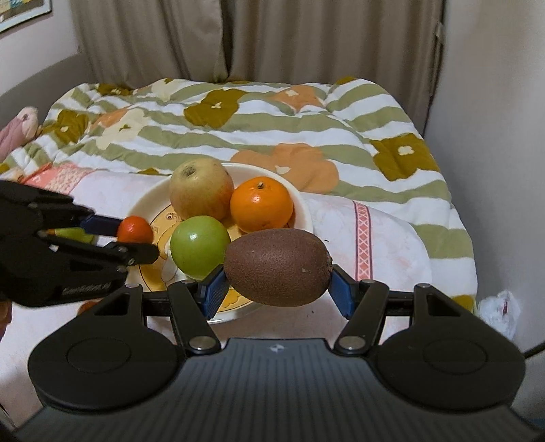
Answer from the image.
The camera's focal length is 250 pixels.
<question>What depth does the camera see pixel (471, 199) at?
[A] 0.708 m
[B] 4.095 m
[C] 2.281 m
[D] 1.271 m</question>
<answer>[A]</answer>
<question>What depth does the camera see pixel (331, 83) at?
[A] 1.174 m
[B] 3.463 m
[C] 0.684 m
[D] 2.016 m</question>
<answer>[A]</answer>
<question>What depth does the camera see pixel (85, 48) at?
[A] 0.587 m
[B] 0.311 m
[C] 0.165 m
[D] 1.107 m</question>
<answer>[D]</answer>
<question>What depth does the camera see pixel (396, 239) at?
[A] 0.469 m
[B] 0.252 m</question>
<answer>[B]</answer>
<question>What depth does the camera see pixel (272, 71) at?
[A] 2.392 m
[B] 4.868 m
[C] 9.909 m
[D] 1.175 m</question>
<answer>[D]</answer>
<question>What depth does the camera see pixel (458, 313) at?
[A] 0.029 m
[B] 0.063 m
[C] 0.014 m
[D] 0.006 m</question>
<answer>[B]</answer>
